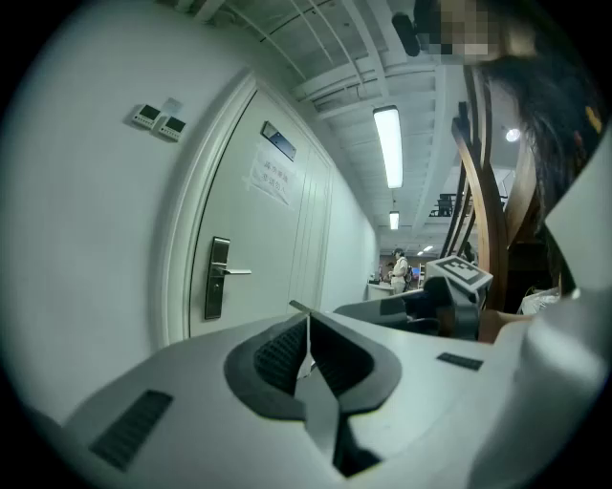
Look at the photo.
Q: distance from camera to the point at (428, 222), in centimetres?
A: Its depth is about 352.6 cm.
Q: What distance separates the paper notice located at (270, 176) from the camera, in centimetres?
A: I'd estimate 73.6 cm.
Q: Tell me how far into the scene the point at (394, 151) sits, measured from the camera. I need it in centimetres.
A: Somewhere near 116.1 cm.
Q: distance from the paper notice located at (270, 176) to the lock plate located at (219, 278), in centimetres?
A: 57.4 cm
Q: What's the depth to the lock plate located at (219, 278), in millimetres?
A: About 520 mm.
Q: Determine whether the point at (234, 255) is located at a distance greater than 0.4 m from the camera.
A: Yes
